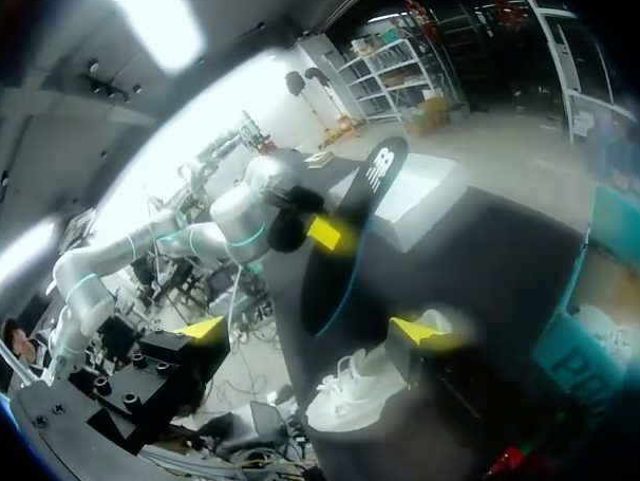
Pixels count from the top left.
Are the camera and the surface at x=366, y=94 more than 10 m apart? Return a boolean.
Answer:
False
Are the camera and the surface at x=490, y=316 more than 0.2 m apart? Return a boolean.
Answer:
True
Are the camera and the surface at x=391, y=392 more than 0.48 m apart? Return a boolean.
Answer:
False
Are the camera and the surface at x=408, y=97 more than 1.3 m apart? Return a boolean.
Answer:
True
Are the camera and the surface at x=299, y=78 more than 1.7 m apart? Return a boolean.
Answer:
True
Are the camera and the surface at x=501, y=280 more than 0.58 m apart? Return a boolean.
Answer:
False
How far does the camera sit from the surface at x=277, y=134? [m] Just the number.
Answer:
4.17
